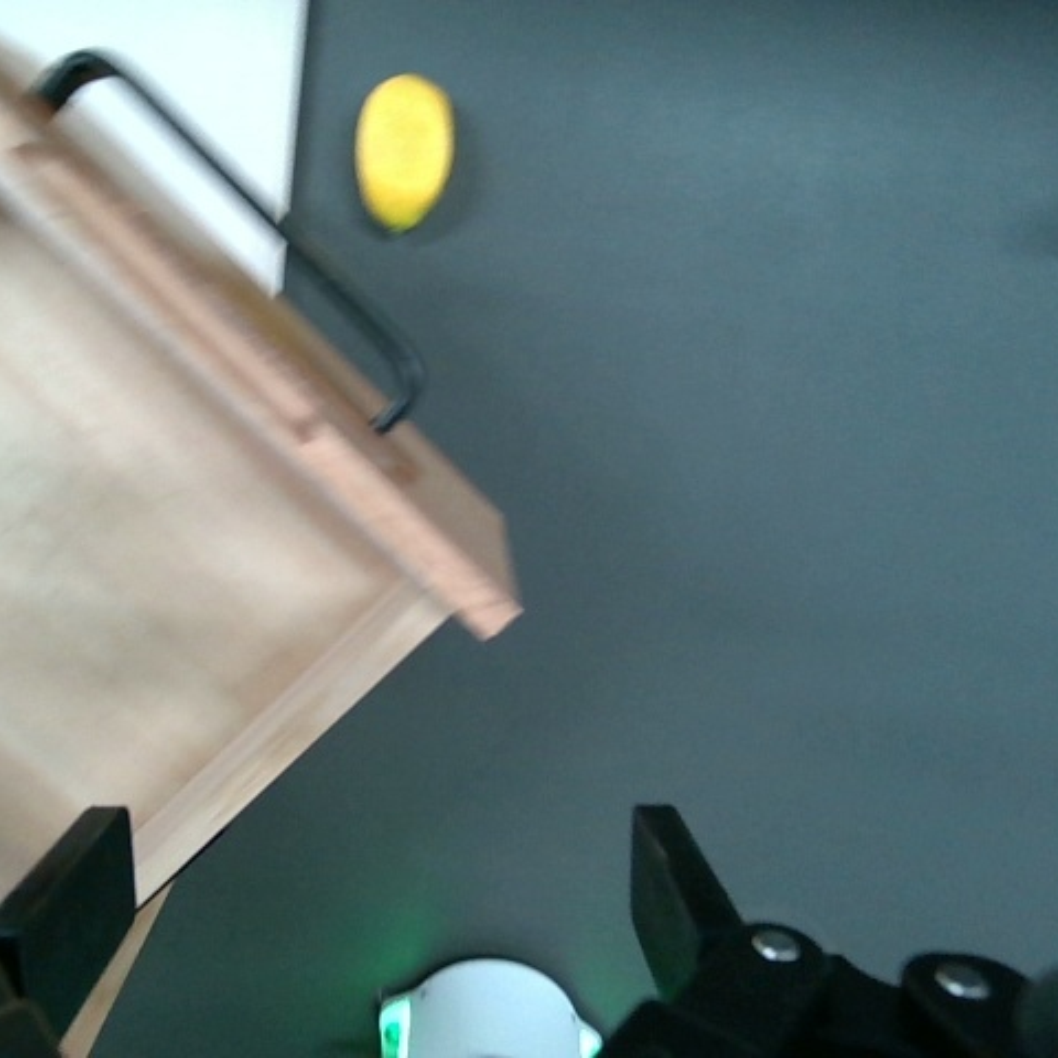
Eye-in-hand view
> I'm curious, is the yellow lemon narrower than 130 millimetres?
Yep.
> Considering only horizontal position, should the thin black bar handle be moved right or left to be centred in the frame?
right
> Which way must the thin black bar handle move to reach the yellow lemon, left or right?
right
